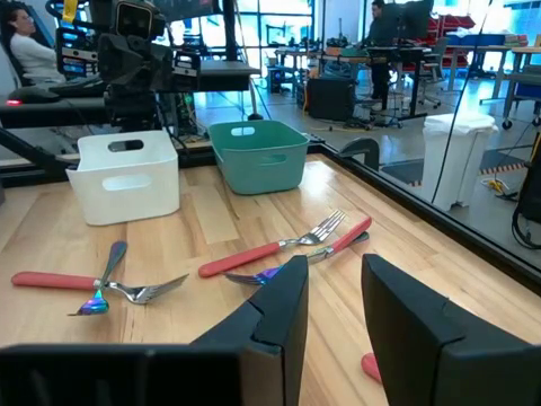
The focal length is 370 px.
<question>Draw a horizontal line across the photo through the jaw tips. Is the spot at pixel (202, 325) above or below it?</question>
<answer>Below</answer>
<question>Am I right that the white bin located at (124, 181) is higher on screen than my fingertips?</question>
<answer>Yes</answer>
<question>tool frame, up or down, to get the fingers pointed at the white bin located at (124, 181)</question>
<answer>Down</answer>
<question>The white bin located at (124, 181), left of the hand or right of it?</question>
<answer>Left</answer>
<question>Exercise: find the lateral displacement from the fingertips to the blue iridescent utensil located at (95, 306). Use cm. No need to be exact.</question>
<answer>Left: 20 centimetres</answer>
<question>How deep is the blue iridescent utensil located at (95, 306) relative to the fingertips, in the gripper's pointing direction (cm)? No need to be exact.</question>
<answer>17 centimetres</answer>
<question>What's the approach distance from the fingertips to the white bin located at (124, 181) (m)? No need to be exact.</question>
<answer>0.36 metres</answer>
